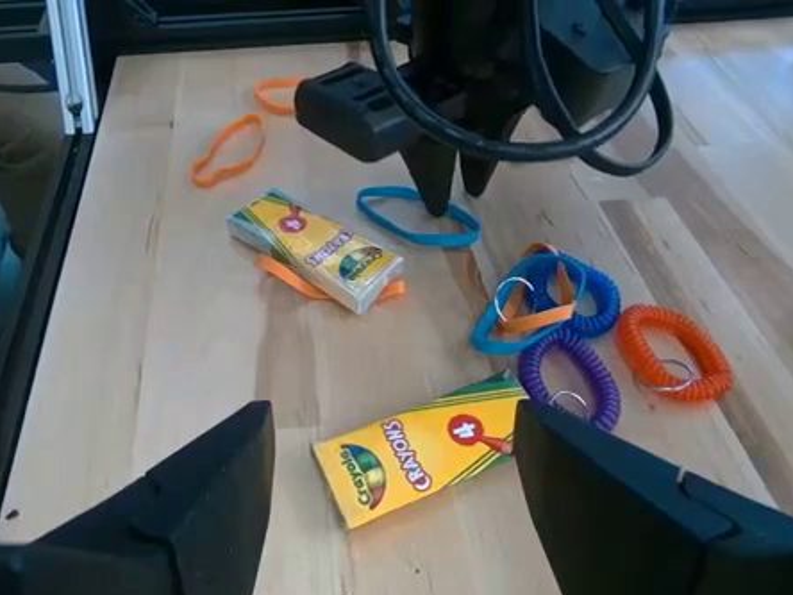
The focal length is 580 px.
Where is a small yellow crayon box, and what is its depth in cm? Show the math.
Pixel: (417, 452)
Endpoints: (414, 410), (446, 485)
Size in the image = √((446 − 414)² + (485 − 410)²) = 82 px
Real size ≈ 3.4 cm
Depth = focal length × real size / size in the image = 580 × 3.4 / 82 = 24.0 cm
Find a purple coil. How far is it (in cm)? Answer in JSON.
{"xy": [563, 340], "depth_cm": 28.2}
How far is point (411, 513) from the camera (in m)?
0.233
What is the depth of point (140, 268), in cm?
31.9
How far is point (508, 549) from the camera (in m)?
0.224
